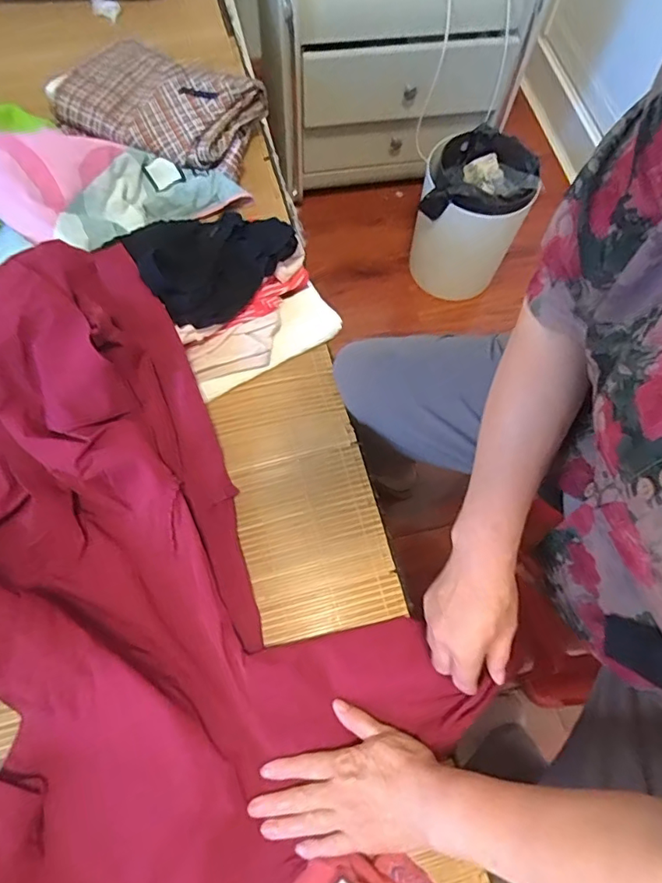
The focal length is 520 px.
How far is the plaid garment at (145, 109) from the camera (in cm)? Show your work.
Endpoints: (54, 80), (250, 140)
Actual span ≈ 28.0 cm
Span in pixels = √((250 − 54)² + (140 − 80)²) = 205 px
Depth = focal length × actual span ÷ span in pixels = 520 × 28.0 ÷ 205 = 71.0 cm
